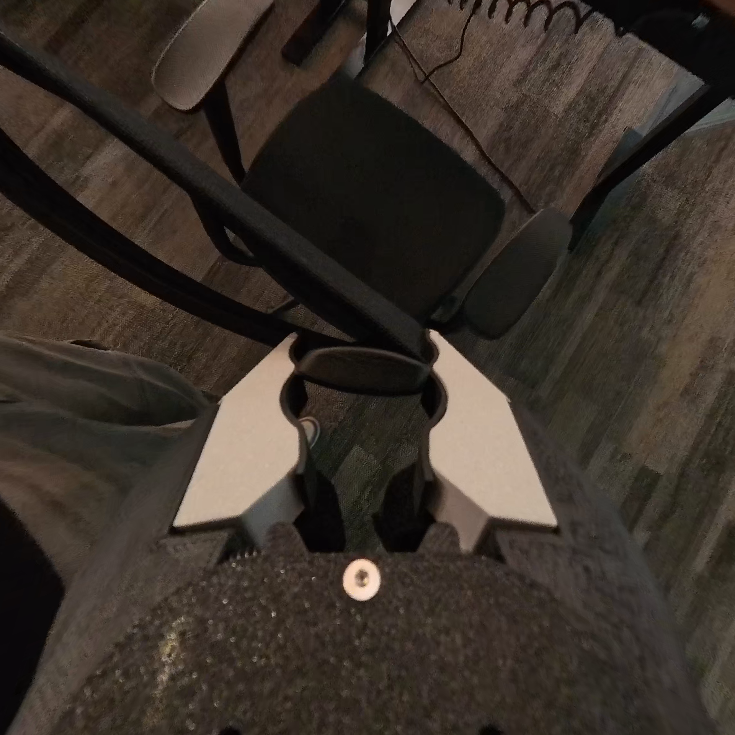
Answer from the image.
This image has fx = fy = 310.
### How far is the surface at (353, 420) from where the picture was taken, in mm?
approx. 1065 millimetres

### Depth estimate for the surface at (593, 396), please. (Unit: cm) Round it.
approx. 113 centimetres

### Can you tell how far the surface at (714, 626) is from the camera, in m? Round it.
approx. 1.08 metres

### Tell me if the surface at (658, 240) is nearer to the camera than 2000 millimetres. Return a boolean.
true

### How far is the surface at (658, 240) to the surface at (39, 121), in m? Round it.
approx. 2.32 metres

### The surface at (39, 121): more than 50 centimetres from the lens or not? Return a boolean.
true

